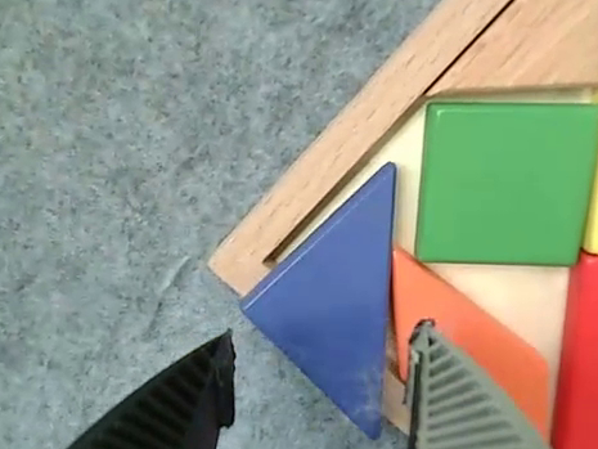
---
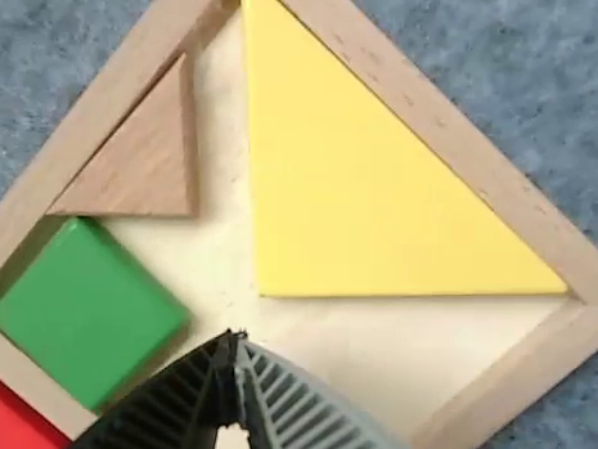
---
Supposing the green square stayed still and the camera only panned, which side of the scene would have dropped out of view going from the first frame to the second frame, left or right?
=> left
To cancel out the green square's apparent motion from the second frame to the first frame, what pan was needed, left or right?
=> right
